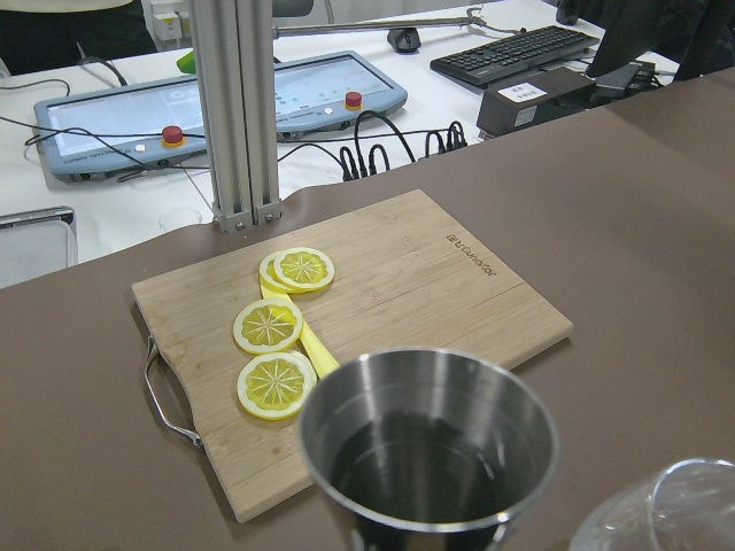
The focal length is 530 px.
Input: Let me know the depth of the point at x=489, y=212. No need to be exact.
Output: 0.62 metres.
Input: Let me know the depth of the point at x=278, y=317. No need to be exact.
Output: 0.45 metres.
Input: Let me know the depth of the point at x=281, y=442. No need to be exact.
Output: 0.38 metres.
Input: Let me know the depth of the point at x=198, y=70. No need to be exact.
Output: 0.45 metres.
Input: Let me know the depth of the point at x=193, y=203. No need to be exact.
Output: 0.76 metres.
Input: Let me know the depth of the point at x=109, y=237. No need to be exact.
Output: 0.70 metres.
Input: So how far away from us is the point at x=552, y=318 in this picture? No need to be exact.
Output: 0.49 metres.
